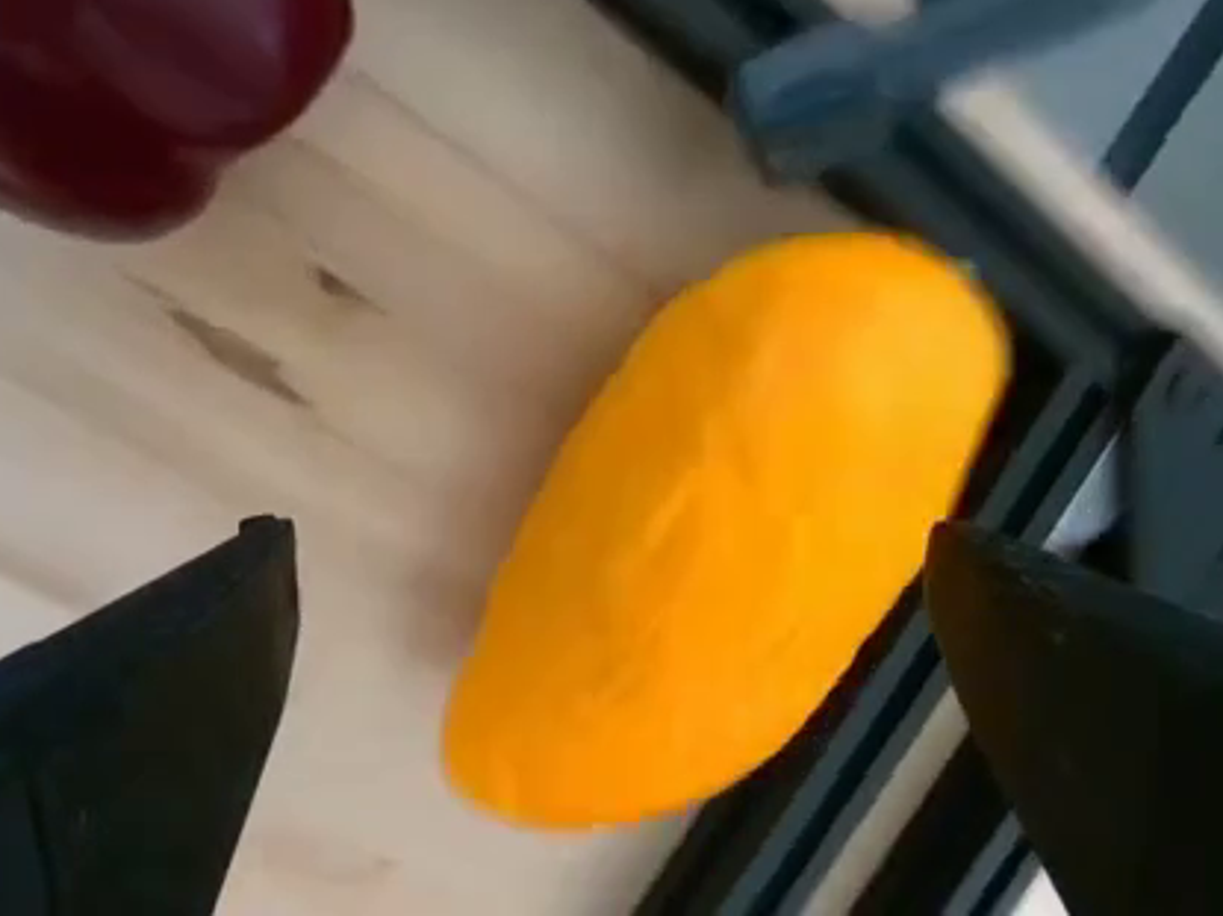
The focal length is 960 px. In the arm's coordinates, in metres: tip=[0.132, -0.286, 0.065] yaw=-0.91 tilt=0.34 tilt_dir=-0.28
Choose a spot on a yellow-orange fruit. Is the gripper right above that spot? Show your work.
Yellow-orange fruit: pixel (738, 549)
Spot straight below the gripper: (489, 434)
Gap right in the image ~ 0.028 m
Gap up in the image ~ -0.010 m
Image right, in the arm's axes = (cos(yaw), sin(yaw)) = (cos(-0.91), sin(-0.91)) = (0.614, -0.790)
Image up, in the arm's axes = (-sin(yaw), cos(yaw)) = (0.790, 0.614)
Move = gap right * image right + gap up * image up = 0.028 * (0.614, -0.790) + (-0.010) * (0.790, 0.614) = (0.009, -0.028) m
New position = tip + move = (0.132, -0.286) + (0.009, -0.028) = (0.141, -0.314) m
Distance to move = sqrt(0.009**2 + (-0.028)**2) = 0.029 m
Lined up (within 0.02 m)? 0.029 >= 0.02, so no
